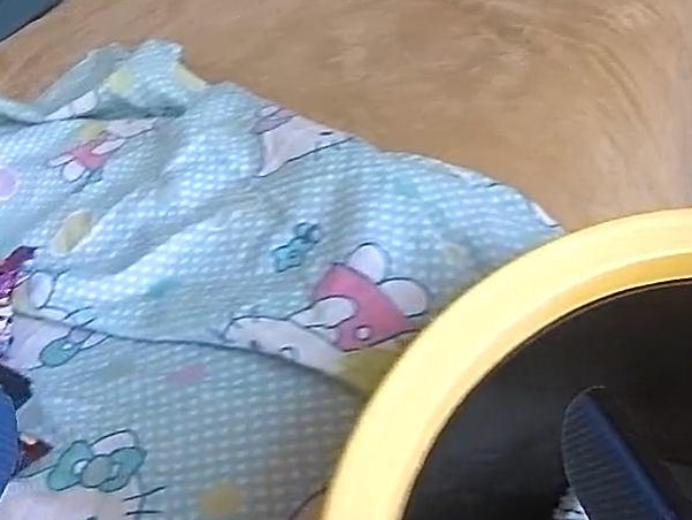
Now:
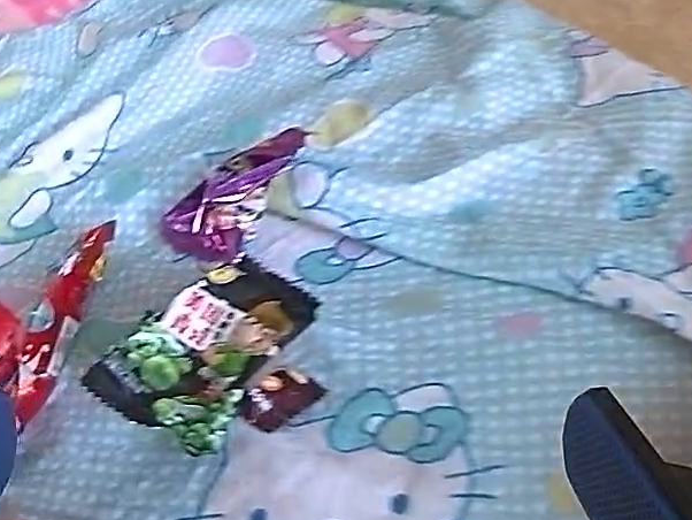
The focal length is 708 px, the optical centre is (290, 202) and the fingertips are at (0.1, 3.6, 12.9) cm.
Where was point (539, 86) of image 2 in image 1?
[227, 167]
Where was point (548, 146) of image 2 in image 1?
[224, 220]
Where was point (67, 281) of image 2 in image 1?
out of view
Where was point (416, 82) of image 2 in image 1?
[132, 184]
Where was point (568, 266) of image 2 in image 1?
[212, 321]
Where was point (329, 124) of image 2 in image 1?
[65, 234]
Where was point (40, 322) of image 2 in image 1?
out of view
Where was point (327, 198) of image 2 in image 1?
[52, 297]
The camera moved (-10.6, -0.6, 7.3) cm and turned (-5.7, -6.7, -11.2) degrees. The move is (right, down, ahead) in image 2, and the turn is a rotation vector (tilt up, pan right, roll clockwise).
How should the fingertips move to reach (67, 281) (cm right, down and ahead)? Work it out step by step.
Match in image 1: out of view, so can't triangulate
Estimated depth: about 29.5 cm
Right of the camera: about -9.7 cm
Down from the camera: about 3.4 cm
From the fingertips = (right, down, depth) - fingertips = (-9.7, 3.4, 29.5) - (0.1, 3.6, 12.9) = (-9.8, -0.2, 16.6) cm
Between the fingers? no
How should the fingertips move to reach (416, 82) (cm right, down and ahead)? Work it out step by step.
Match in image 1: (132, 184)
Lens distortion: small
Corrected for the turn = (132, 184) rotated by (5.7, 6.7, 11.2) degrees = (229, 92)
Shift in x = 229 - 416 = -187 px
Pixels from centre = 229 - 290 = -61 px
Depth = (focal length * move right - pixels from centre * move ahead) / shift = (708 * (-10.6) - (-61) * 7.3) / (-187) = (-7504.8 - (-445.3)) / (-187) = -7059.5 / (-187) = 37.8 cm
Right of the camera: about 6.9 cm
Down from the camera: about -6.5 cm
From the fingertips = (right, down, depth) - fingertips = (6.9, -6.5, 37.8) - (0.1, 3.6, 12.9) = (6.8, -10.1, 24.9) cm
Between the fingers? no
